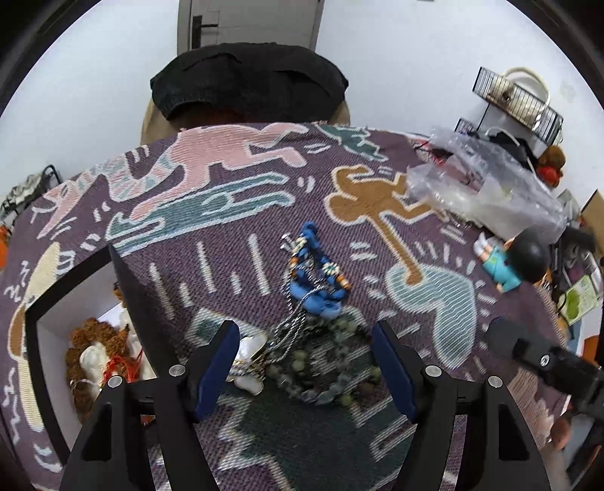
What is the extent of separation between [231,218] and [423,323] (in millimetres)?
204

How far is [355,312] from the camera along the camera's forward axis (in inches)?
7.02

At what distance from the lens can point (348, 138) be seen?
354 mm

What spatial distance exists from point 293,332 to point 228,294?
59 mm

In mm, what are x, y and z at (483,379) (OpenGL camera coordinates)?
(166, -108, -146)

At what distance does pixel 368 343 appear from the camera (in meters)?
0.164

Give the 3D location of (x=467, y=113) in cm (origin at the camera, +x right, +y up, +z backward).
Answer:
(57.2, 52.1, -53.2)

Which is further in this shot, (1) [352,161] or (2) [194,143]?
(1) [352,161]

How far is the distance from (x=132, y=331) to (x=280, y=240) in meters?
0.151

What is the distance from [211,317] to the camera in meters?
0.160

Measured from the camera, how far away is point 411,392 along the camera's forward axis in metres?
0.066

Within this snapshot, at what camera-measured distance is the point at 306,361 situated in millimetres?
149

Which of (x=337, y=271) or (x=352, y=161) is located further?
(x=352, y=161)

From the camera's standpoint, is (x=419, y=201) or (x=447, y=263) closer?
(x=447, y=263)

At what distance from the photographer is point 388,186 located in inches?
11.40

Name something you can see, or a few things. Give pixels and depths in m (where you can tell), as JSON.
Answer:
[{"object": "patterned woven cloth", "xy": [233, 272], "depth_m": 0.185}, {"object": "blue cord bracelet", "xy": [315, 279]}, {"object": "green stone bead bracelet", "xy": [324, 362]}, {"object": "silver chain", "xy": [293, 324]}]

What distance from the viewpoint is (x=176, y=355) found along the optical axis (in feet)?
0.445

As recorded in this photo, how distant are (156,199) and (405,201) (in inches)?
12.22
